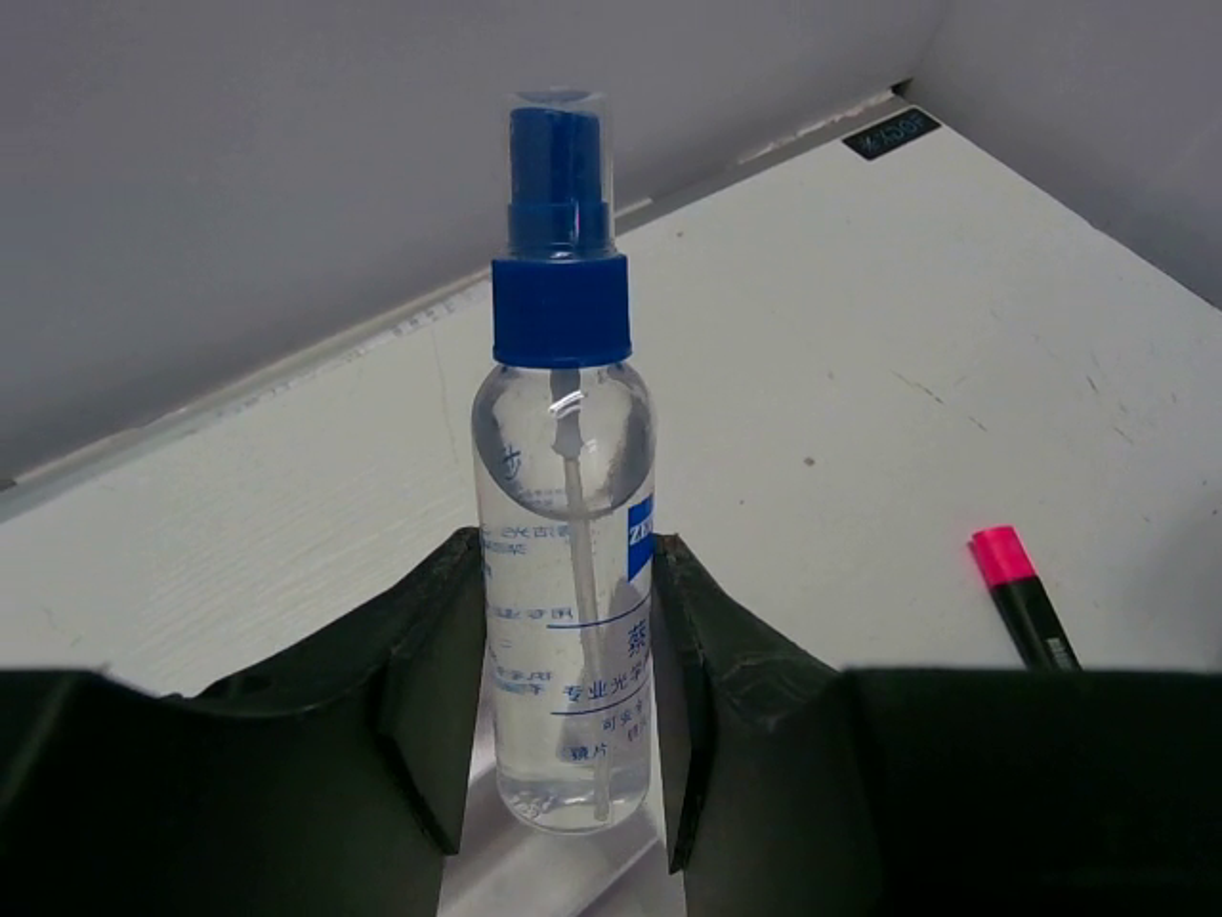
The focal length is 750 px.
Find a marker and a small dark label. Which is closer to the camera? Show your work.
Marker: pixel (1007, 572), depth ~ 41.6 cm
Small dark label: pixel (902, 128), depth ~ 66.9 cm
Comparison: 41.6 < 66.9
Answer: marker
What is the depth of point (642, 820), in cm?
34.1
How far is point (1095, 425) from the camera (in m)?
0.502
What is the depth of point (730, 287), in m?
0.533
